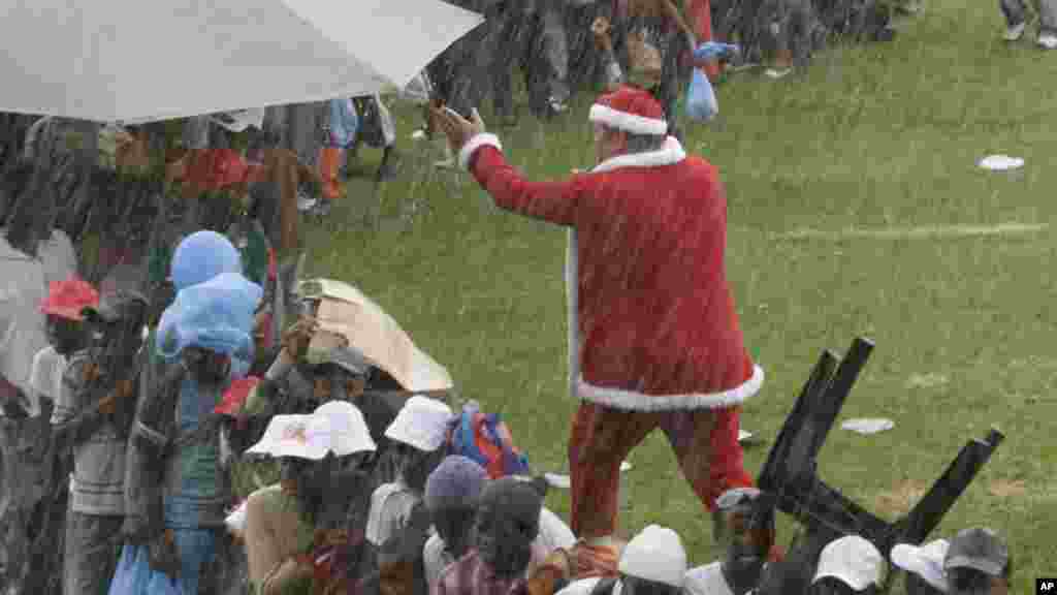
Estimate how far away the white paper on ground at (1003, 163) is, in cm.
3052.0
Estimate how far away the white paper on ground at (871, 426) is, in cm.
2025.2
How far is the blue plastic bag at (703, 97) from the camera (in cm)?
3133.1
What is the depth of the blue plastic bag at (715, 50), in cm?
3151.5
